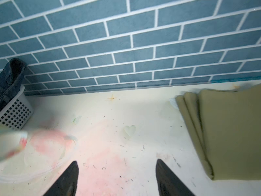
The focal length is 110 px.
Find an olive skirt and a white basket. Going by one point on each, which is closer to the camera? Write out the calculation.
Olive skirt: pixel (233, 132), depth ~ 24.4 cm
White basket: pixel (15, 112), depth ~ 37.1 cm
Comparison: 24.4 < 37.1
Answer: olive skirt
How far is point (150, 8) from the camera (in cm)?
25.4
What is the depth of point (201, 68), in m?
0.351
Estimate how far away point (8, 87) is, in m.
0.338
